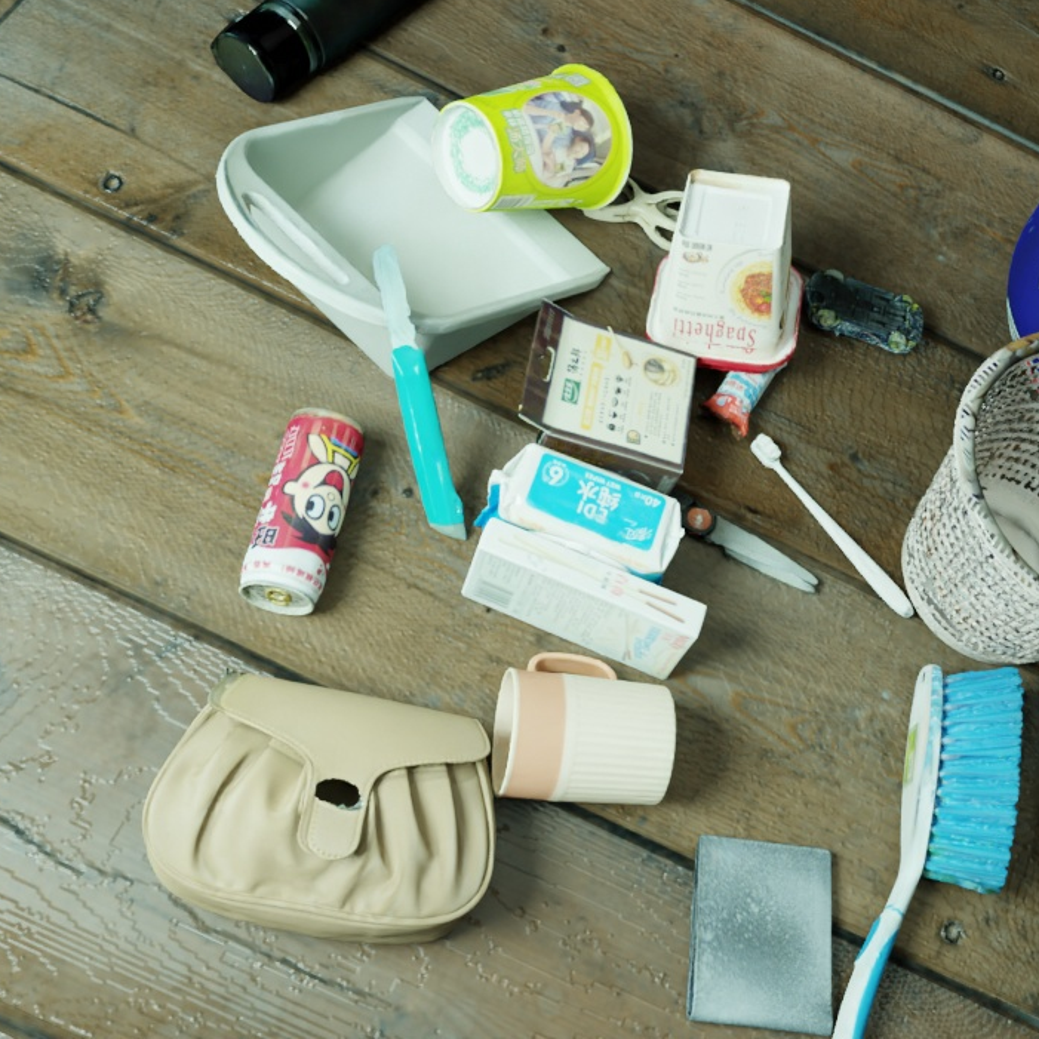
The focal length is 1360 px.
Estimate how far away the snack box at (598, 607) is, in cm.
92.1
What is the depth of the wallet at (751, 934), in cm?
89.5
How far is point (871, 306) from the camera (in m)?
1.105
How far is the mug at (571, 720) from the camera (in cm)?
89.6
